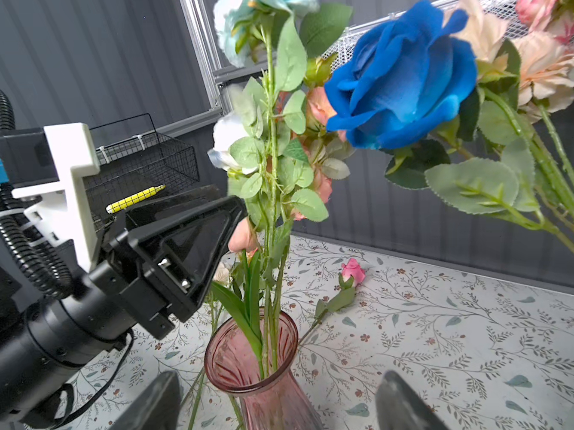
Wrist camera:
Prompt: camera distance: pixel (535,98) less than pixel (504,395)?
Response: yes

Prompt: Work out how far pixel (292,332) is from the camera's viewpoint.
Response: 29.4 cm

Prompt: Find which of pixel (404,387) and pixel (415,314) lies farther from the camera.
Response: pixel (415,314)

Prompt: Give the depth of pixel (26,399) relative to the camera.
Response: 18.1 cm

Prompt: How far does the camera sit from pixel (524,187)?
Response: 17.0 cm

Prompt: How far are pixel (415,314) and pixel (404,387) from each other?
Response: 52.0 cm

